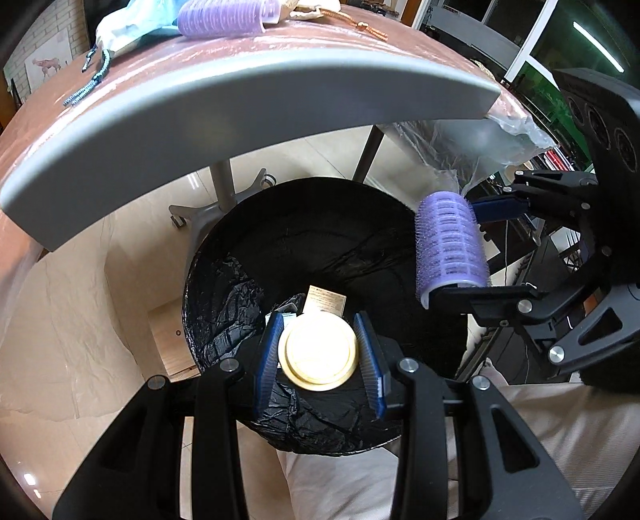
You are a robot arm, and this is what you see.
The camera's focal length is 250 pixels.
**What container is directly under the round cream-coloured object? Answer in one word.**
Bin

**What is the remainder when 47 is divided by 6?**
The remainder is 5

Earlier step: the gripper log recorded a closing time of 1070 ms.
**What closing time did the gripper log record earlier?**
1070 ms

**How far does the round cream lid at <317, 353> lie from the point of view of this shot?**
About 100 millimetres.

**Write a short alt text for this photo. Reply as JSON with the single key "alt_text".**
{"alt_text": "A black gripper holds a round cream-coloured object over a bin lined with a black bag, while another gripper holds a purple mesh cylinder."}

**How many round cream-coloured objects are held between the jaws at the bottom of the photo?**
There is one round cream-coloured object between the jaws.

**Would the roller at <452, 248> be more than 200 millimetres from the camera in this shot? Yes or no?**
No.

